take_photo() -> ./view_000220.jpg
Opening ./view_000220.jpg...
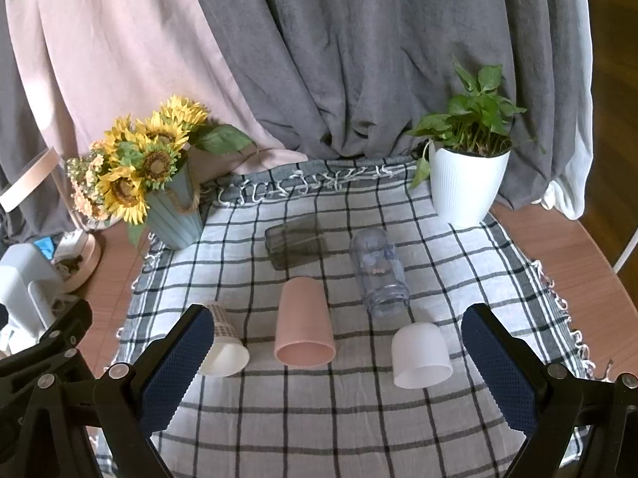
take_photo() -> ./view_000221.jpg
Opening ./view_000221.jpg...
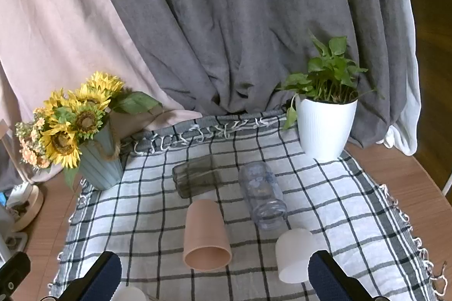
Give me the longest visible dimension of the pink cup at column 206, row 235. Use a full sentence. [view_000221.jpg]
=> At its longest, the pink cup at column 206, row 235 measures roughly 12.5 centimetres.
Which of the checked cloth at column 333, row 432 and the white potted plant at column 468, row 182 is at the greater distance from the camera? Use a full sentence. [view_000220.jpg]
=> Looking at the checked cloth at column 333, row 432 and the white potted plant at column 468, row 182, the one further back is the white potted plant.
